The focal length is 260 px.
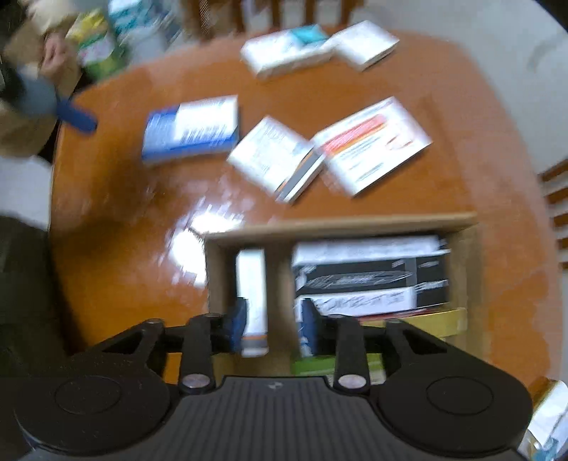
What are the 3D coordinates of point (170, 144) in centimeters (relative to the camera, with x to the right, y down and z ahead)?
(-12.4, -11.5, 28.0)

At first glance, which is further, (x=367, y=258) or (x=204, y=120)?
(x=204, y=120)

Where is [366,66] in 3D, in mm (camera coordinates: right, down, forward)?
(135, -262, 317)

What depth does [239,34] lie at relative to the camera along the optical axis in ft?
1.106

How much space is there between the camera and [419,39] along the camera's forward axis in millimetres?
345

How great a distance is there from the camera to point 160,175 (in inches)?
11.61

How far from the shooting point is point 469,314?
0.606 ft

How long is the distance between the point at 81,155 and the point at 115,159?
0.257ft

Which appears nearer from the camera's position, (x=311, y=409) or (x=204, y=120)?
(x=311, y=409)

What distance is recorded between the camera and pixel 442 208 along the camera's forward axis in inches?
11.24

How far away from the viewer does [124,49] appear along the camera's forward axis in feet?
3.505

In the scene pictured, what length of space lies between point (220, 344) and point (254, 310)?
0.114 m

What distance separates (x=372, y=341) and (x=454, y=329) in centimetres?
16.9

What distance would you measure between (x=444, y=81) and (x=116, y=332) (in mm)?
625

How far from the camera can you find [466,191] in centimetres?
29.0

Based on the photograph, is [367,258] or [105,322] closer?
[367,258]

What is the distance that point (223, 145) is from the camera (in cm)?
28.0

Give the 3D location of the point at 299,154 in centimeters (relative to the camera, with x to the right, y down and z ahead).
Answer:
(2.5, -9.3, 27.3)

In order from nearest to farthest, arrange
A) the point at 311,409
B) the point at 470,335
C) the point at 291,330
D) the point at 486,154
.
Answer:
the point at 311,409
the point at 470,335
the point at 291,330
the point at 486,154

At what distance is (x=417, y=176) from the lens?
292 mm

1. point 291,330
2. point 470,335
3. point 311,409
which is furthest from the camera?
point 291,330

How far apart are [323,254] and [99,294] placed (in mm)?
272

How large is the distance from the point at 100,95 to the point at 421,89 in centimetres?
52.7
